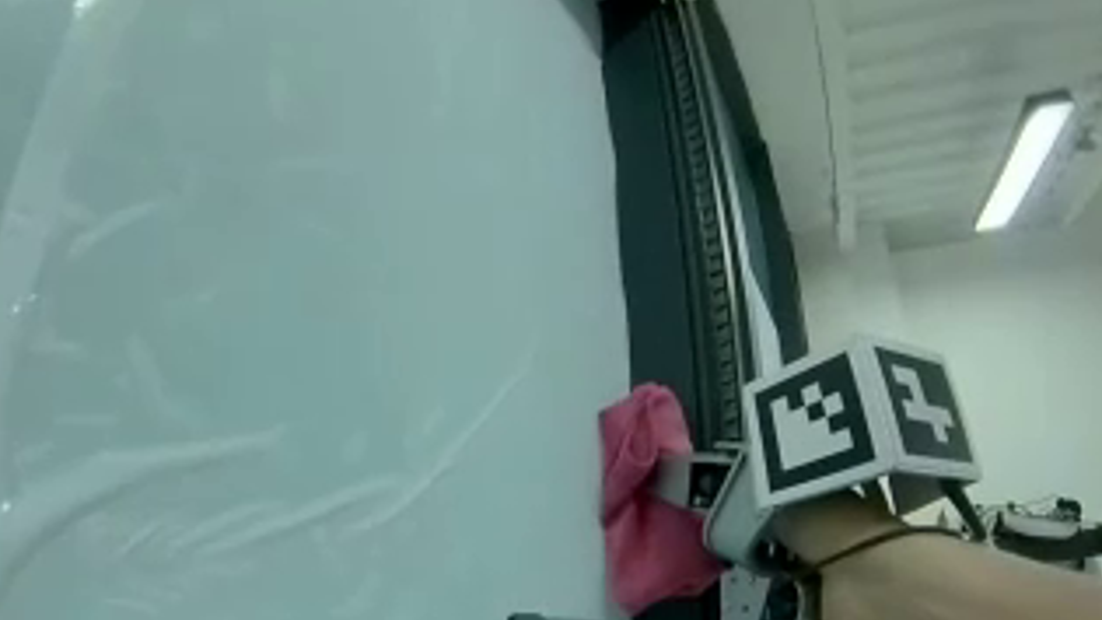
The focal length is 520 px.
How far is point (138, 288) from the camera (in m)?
0.126
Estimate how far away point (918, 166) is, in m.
2.355
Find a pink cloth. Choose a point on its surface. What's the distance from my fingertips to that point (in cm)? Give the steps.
Where the fingertips would meet: at (535, 613), depth ≈ 11.0 cm
Pink cloth: at (652, 544), depth ≈ 33.2 cm
Forward = object depth - fingertip depth = 33.2 - 11.0 = 22.2 cm
Right of the fingertips ≈ 9.3 cm
Down from the fingertips ≈ 6.2 cm
Total distance = sqrt(forward^2 + right^2 + down^2) = sqrt(22.2^2 + 9.3^2 + 6.2^2) = 24.9 cm
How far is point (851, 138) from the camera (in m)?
2.060
